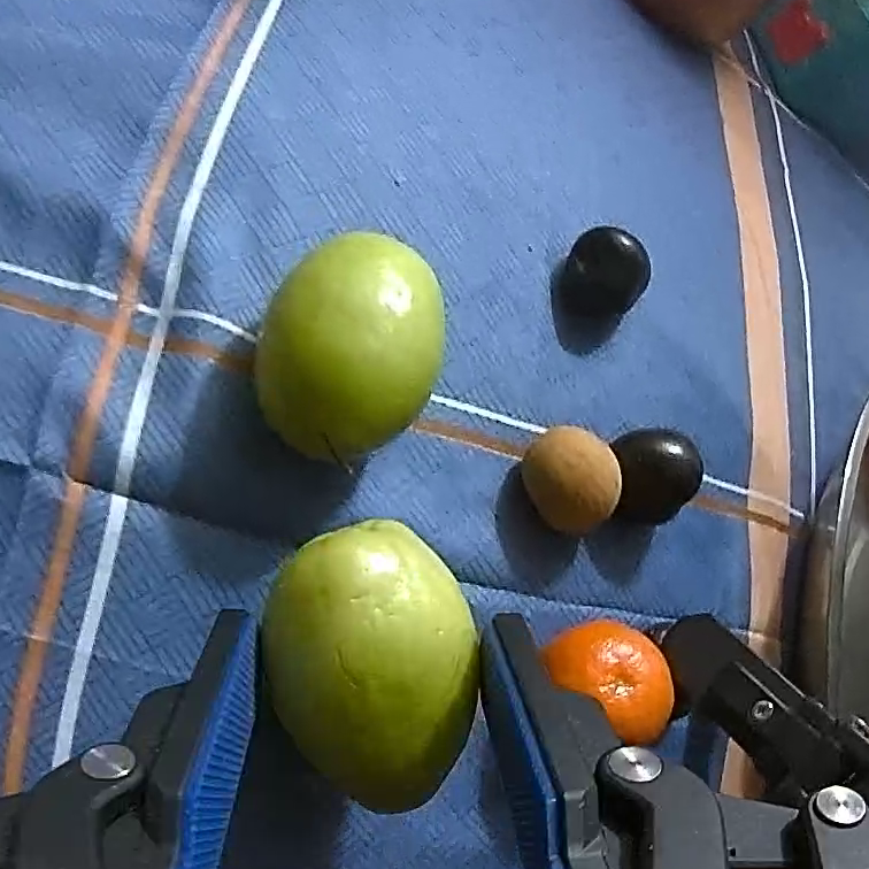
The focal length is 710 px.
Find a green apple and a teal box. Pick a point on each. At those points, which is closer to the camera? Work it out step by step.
Green apple: at (370, 662), depth ≈ 10.6 cm
Teal box: at (850, 52), depth ≈ 25.7 cm
Depths: 10.6 < 25.7
Closer: green apple
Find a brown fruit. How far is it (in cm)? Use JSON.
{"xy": [567, 478], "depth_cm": 16.6}
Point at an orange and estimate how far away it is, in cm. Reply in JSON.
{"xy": [614, 677], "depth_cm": 14.8}
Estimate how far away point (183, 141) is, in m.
0.166
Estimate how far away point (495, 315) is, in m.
0.189
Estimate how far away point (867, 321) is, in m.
0.277
